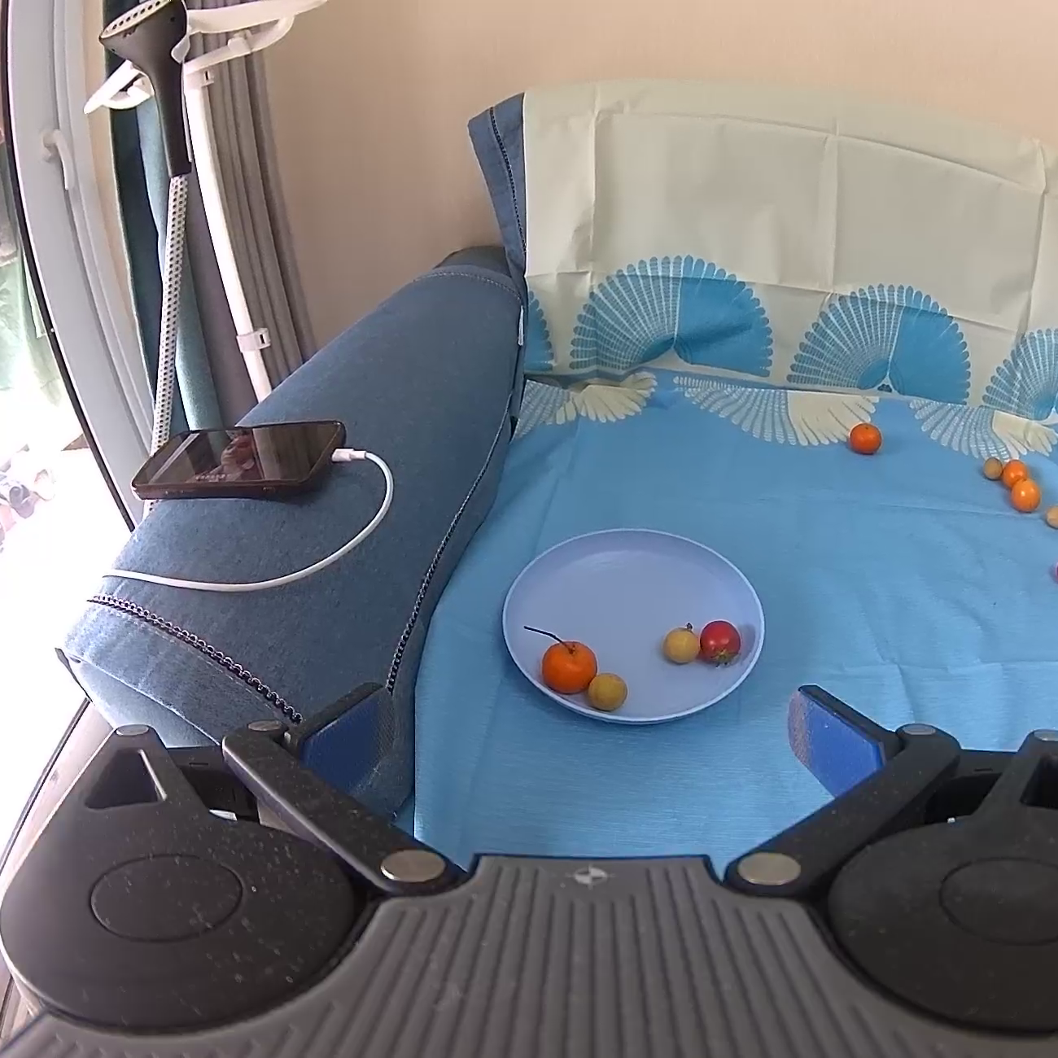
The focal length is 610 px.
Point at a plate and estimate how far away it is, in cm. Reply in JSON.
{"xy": [613, 570], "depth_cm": 51.5}
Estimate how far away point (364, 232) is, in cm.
90.2
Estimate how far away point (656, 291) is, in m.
0.713
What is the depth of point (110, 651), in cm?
24.3
